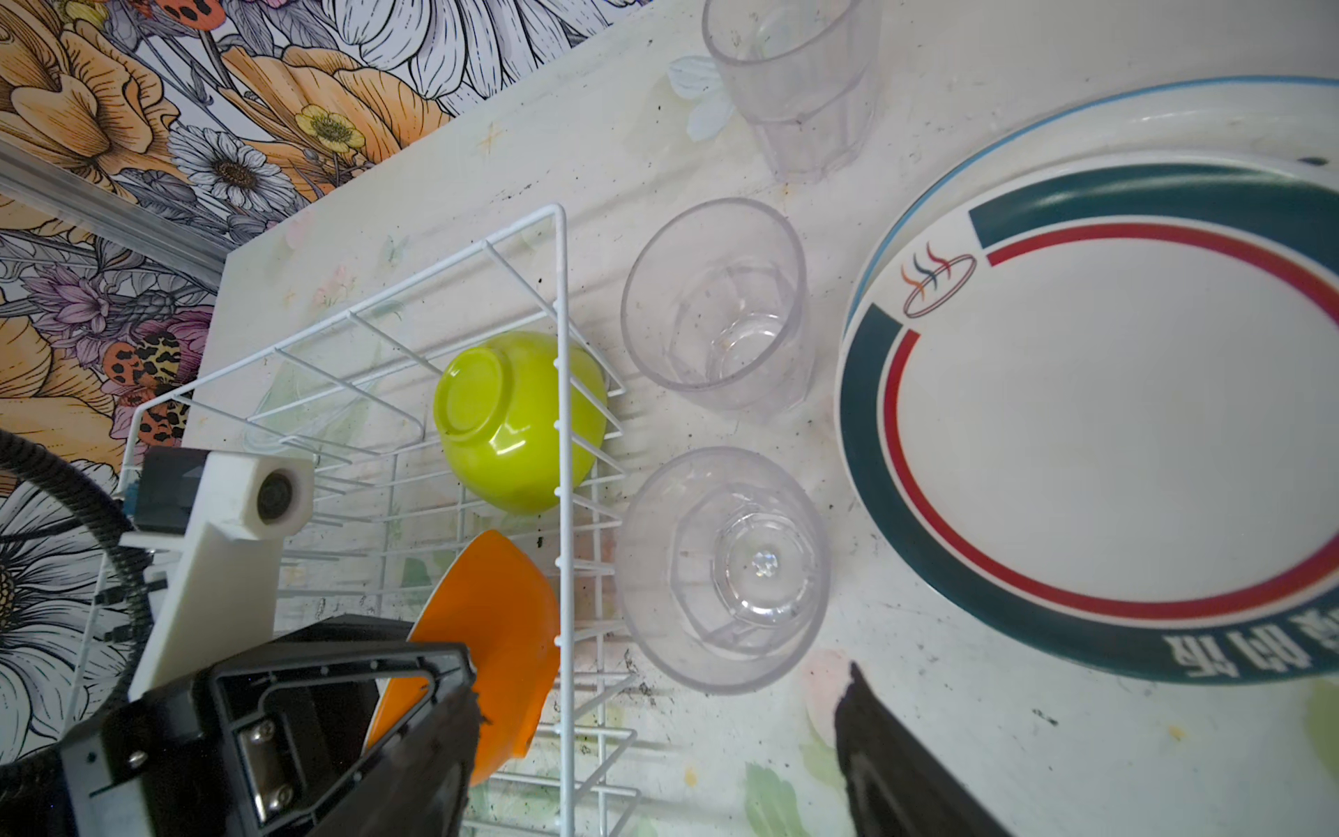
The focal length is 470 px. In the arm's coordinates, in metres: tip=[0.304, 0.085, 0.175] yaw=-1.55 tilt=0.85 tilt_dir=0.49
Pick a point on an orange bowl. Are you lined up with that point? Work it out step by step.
Orange bowl: at (490, 608)
Going straight down, the gripper lands at: (797, 633)
Offset right in the image ≈ -0.112 m
Offset up in the image ≈ 0.013 m
Image right, in the arm's axes = (cos(yaw), sin(yaw)) = (cos(-1.55), sin(-1.55)) = (0.021, -1.000)
Image up, in the arm's axes = (-sin(yaw), cos(yaw)) = (1.000, 0.021)
Move = offset right * image right + offset up * image up = -0.112 * (0.021, -1.000) + 0.013 * (1.000, 0.021) = (0.011, 0.112) m
Goal = tip + move = (0.304, 0.085) + (0.011, 0.112) = (0.315, 0.197) m
Length of the move = sqrt(0.011^2 + 0.112^2) = 0.113 m
Lined up (within 0.02 m)? 0.113 >= 0.02, so no
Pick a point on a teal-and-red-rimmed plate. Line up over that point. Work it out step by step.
Teal-and-red-rimmed plate: at (1090, 373)
Going straight down, the gripper lands at: (797, 633)
Offset right in the image ≈ 0.123 m
Offset up in the image ≈ 0.096 m
Image right, in the arm's axes = (cos(yaw), sin(yaw)) = (cos(-1.55), sin(-1.55)) = (0.021, -1.000)
Image up, in the arm's axes = (-sin(yaw), cos(yaw)) = (1.000, 0.021)
Move = offset right * image right + offset up * image up = 0.123 * (0.021, -1.000) + 0.096 * (1.000, 0.021) = (0.099, -0.121) m
Goal = tip + move = (0.304, 0.085) + (0.099, -0.121) = (0.403, -0.036) m
Length of the move = sqrt(0.099^2 + (-0.121)^2) = 0.156 m
Lined up to begin with (within 0.02 m)? 0.156 >= 0.02, so no
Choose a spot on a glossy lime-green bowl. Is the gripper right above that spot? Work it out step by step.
Glossy lime-green bowl: at (495, 402)
Going straight down, the gripper lands at: (797, 633)
Offset right in the image ≈ -0.137 m
Offset up in the image ≈ 0.111 m
Image right, in the arm's axes = (cos(yaw), sin(yaw)) = (cos(-1.55), sin(-1.55)) = (0.021, -1.000)
Image up, in the arm's axes = (-sin(yaw), cos(yaw)) = (1.000, 0.021)
Move = offset right * image right + offset up * image up = -0.137 * (0.021, -1.000) + 0.111 * (1.000, 0.021) = (0.108, 0.139) m
Goal = tip + move = (0.304, 0.085) + (0.108, 0.139) = (0.412, 0.224) m
Length of the move = sqrt(0.108^2 + 0.139^2) = 0.176 m
Lined up (within 0.02 m)? 0.176 >= 0.02, so no
